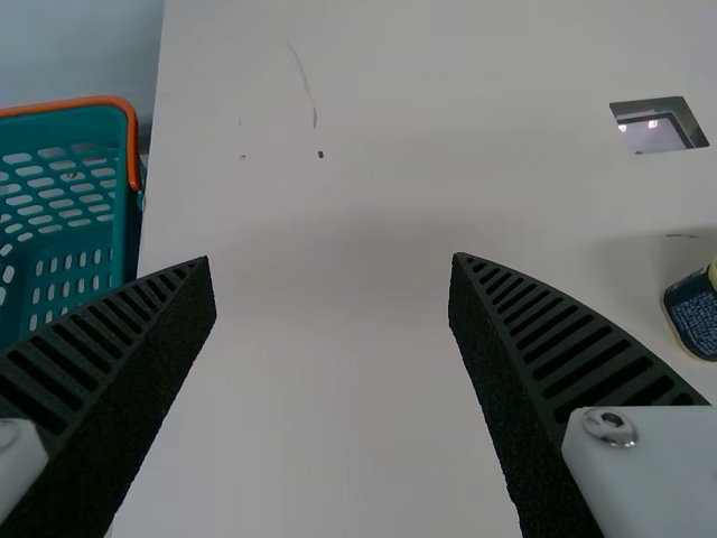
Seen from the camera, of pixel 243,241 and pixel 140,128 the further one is pixel 140,128.
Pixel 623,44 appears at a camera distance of 370mm.
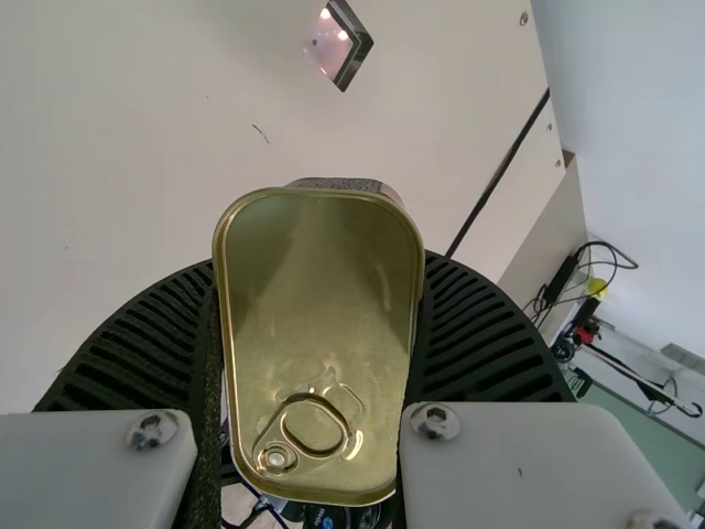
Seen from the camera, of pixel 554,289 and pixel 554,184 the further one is pixel 554,289.
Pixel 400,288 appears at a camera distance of 112mm.
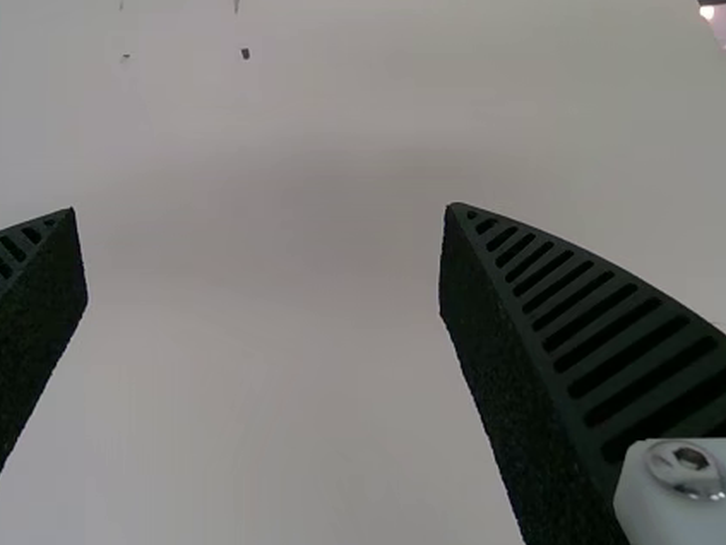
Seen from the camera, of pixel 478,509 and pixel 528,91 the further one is pixel 528,91.
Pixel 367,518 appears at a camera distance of 251mm.
